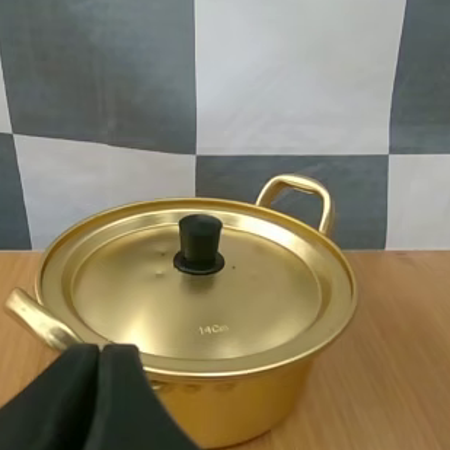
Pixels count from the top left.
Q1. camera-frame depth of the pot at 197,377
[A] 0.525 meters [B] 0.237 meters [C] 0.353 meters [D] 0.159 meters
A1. B

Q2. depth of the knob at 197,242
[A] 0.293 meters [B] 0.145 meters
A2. A

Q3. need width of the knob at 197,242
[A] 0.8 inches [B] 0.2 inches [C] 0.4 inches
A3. A

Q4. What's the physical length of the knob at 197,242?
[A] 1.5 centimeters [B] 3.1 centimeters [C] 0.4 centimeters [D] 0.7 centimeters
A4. B

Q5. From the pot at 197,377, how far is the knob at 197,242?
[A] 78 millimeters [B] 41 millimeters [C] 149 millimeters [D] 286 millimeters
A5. A

